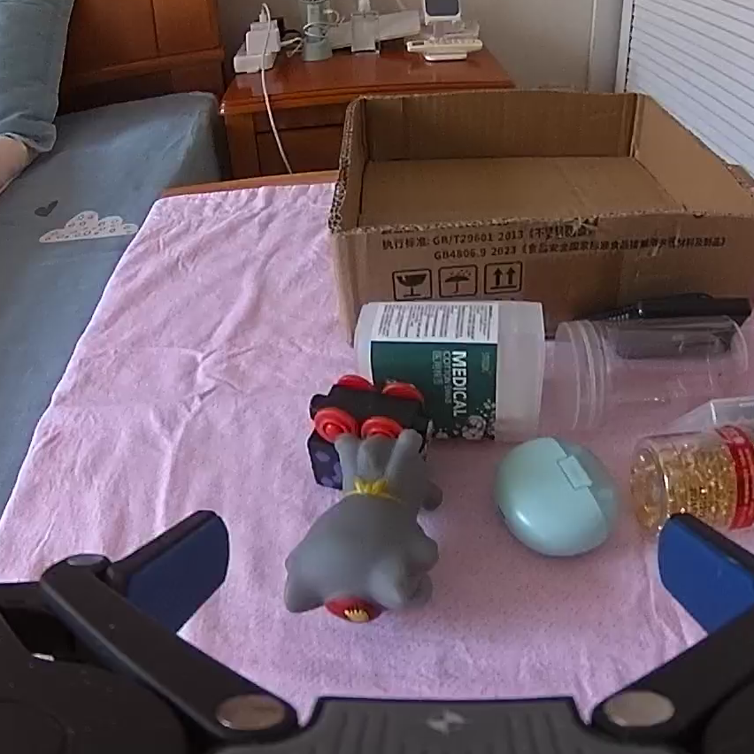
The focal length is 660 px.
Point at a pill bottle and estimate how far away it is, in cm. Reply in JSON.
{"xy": [474, 360], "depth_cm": 28.5}
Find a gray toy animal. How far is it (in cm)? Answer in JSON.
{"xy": [365, 556], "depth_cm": 22.6}
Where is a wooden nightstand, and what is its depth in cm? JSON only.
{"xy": [311, 96], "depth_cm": 97.3}
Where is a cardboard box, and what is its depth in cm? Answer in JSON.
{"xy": [479, 224], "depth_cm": 33.0}
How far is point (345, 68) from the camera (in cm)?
106.2
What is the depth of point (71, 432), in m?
0.33
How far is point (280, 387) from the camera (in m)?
0.35
